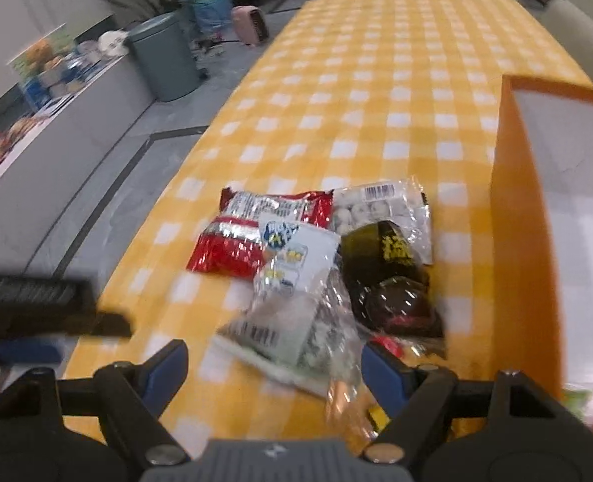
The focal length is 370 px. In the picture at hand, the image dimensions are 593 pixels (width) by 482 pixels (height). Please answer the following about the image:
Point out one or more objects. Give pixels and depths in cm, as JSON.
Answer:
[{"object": "red packet", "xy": [239, 247], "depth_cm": 29.7}, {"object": "white packet", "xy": [292, 292], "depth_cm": 23.4}, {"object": "dark packet", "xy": [391, 282], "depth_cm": 23.8}, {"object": "orange box", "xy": [526, 242], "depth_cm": 18.0}]

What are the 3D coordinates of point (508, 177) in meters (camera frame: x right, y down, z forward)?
(0.153, -0.046, 0.236)

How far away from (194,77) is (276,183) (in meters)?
1.497

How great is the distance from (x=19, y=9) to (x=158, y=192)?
1.124 m

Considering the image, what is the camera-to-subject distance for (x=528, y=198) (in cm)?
18.0

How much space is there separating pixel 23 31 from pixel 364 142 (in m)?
1.623

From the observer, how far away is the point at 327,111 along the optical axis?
0.456 metres

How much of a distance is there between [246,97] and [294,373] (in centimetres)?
43.4

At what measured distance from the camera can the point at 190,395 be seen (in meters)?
0.249

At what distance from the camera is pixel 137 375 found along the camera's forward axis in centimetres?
9.3

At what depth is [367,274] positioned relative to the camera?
0.240 metres

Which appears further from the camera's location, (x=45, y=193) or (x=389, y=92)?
(x=45, y=193)

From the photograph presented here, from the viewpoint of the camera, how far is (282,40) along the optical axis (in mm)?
687

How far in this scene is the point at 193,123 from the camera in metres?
1.388

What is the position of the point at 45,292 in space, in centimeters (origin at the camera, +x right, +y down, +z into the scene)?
(-10.2, 2.1, 12.7)

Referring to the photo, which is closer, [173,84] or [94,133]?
[94,133]

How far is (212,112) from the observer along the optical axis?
1.410 m

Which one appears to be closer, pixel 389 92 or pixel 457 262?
pixel 457 262
